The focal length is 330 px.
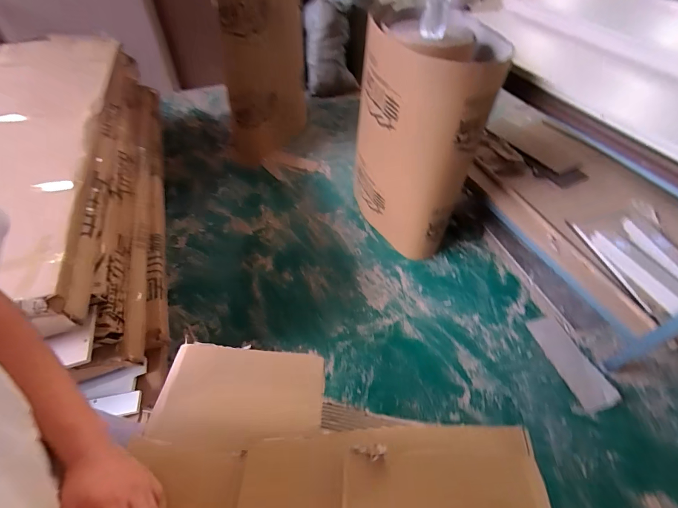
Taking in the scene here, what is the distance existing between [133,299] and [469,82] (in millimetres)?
1466

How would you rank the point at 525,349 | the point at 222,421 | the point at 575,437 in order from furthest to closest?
the point at 525,349, the point at 575,437, the point at 222,421

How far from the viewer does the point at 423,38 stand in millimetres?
1291

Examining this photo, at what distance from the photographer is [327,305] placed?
1.652 m

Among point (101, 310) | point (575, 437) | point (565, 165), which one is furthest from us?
point (565, 165)

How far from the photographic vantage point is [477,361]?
1.474 meters

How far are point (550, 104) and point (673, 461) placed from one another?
1.480 meters

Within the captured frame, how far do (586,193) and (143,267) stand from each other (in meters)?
2.313

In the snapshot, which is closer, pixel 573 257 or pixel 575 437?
pixel 575 437

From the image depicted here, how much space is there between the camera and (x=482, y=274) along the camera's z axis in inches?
71.37

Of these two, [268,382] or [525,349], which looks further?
[525,349]

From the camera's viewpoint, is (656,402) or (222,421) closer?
(222,421)

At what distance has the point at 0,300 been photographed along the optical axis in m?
0.386

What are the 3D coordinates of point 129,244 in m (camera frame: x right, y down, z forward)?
(-0.826, -0.039, 1.301)

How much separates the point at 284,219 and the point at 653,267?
5.984 ft

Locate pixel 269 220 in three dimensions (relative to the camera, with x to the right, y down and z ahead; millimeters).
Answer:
(-432, -207, 2048)

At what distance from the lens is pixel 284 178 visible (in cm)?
224.7

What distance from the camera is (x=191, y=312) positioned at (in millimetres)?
1602

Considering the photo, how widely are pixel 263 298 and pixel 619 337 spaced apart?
1616mm

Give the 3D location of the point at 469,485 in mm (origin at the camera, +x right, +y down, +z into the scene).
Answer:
(192, 342, 487)

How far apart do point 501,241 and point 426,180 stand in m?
0.629

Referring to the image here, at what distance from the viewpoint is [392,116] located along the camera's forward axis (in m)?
1.469

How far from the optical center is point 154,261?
139.5 cm
